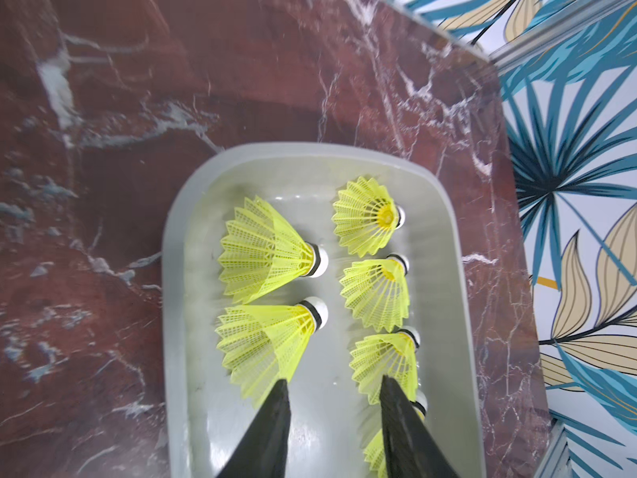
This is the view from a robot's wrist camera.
Question: How far does the point at (581, 232) lie from the point of view of this shot? Report lengths in millimetres.
Answer: approx. 477mm

Question: From the camera's point of view, is the point at (614, 144) or the point at (181, 443) farther away?
Answer: the point at (614, 144)

Question: Tell me whether the point at (65, 34) is closer to the camera than the point at (174, 332).
Answer: no

Question: How far off is the point at (213, 313) from whoever took this picture? Report lengths in millimetres.
Answer: approx. 189mm

Question: the point at (70, 87) further than 100mm from cam
Answer: yes

